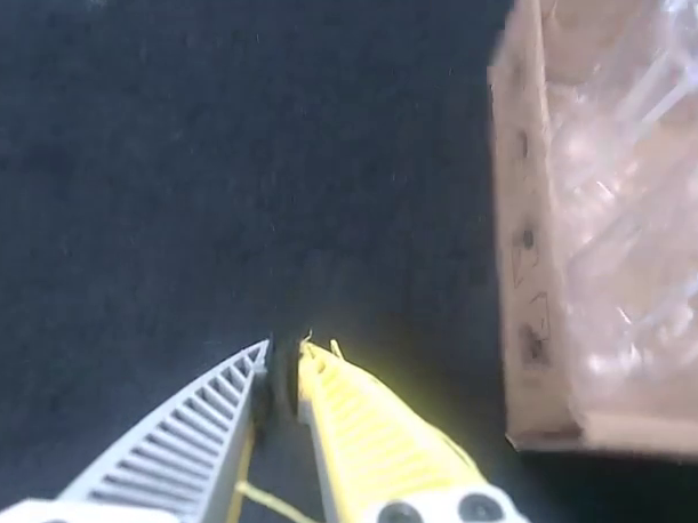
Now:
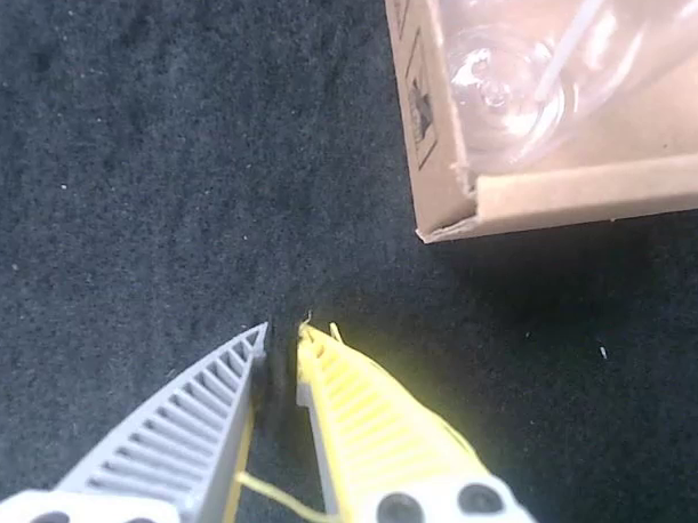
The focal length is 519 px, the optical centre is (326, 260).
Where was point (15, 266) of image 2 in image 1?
hidden
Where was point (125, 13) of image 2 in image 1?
[319, 223]
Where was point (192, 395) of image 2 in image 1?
on the gripper
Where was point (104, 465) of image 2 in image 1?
on the gripper
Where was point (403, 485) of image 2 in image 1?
on the gripper
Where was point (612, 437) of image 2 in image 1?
out of view
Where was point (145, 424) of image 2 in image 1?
on the gripper
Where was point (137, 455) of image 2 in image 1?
on the gripper
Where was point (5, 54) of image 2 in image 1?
[226, 233]
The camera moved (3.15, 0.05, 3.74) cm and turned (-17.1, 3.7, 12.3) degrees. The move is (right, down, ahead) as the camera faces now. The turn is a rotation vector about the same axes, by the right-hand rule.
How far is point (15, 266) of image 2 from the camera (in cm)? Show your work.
Same point in image 1: hidden, so can't triangulate
Depth ≈ 13.9 cm
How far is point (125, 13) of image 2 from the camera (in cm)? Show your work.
Same point in image 1: (319, 223)
Lens distortion: small
Corrected for the turn = (319, 223) rotated by (17.1, -3.7, -12.3) degrees = (258, 66)
Parallax in x = 258 - 125 = 133 px
Pixels from centre = 258 - 326 = -68 px
Depth = (focal length * move right - pixels from centre * move ahead) / parallax = (519 * 3.15 - (-68) * 3.74) / 133 = (1634.85 - (-254.32)) / 133 = 1889.17 / 133 = 14.2 cm
